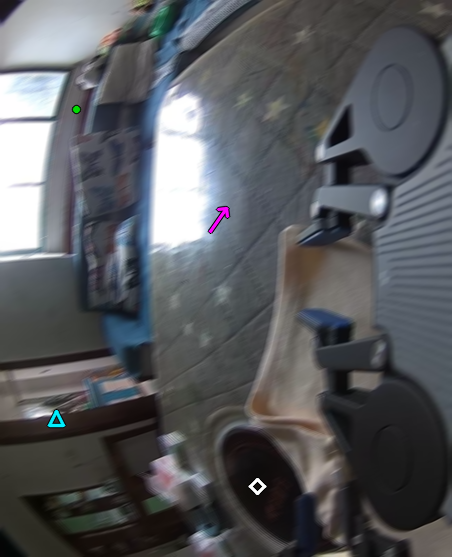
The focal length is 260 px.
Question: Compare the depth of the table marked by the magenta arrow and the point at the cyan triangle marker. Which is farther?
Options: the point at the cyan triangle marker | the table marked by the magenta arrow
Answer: the point at the cyan triangle marker

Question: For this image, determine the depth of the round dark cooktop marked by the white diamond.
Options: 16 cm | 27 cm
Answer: 27 cm

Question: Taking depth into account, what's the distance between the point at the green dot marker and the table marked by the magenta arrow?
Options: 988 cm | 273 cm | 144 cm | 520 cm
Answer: 273 cm

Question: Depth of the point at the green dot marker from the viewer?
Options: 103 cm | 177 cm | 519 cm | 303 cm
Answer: 177 cm

